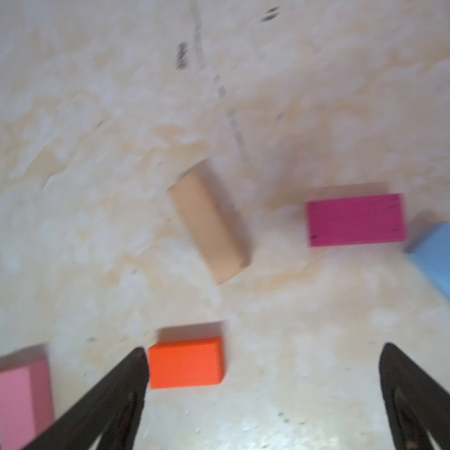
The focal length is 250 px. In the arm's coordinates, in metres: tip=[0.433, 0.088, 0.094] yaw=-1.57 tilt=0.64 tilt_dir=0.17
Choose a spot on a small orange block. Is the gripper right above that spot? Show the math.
Small orange block: pixel (185, 362)
Spot straight below the gripper: (274, 320)
Error right in the image: about -0.059 m
Error up in the image: about -0.026 m
Image right, in the arm's axes = (cos(yaw), sin(yaw)) = (cos(-1.57), sin(-1.57)) = (0.001, -1.000)
Image up, in the arm's axes = (-sin(yaw), cos(yaw)) = (1.000, 0.001)
Move = error right * image right + error up * image up = -0.059 * (0.001, -1.000) + (-0.026) * (1.000, 0.001) = (-0.026, 0.059) m
New position = tip + move = (0.433, 0.088) + (-0.026, 0.059) = (0.407, 0.147) m
Distance to move = sqrt((-0.026)^2 + 0.059^2) = 0.064 m
Lined up (within 0.02 m)? 0.064 >= 0.02, so no
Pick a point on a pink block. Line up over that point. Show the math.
Pink block: pixel (13, 405)
Spot straight below the gripper: (274, 320)
Error right in the image: about -0.185 m
Error up in the image: about -0.059 m
Image right, in the arm's axes = (cos(yaw), sin(yaw)) = (cos(-1.57), sin(-1.57)) = (0.001, -1.000)
Image up, in the arm's axes = (-sin(yaw), cos(yaw)) = (1.000, 0.001)
Move = error right * image right + error up * image up = -0.185 * (0.001, -1.000) + (-0.059) * (1.000, 0.001) = (-0.059, 0.185) m
New position = tip + move = (0.433, 0.088) + (-0.059, 0.185) = (0.374, 0.273) m
Distance to move = sqrt((-0.059)^2 + 0.185^2) = 0.194 m
Already lined up (within 0.02 m)? 0.194 >= 0.02, so no
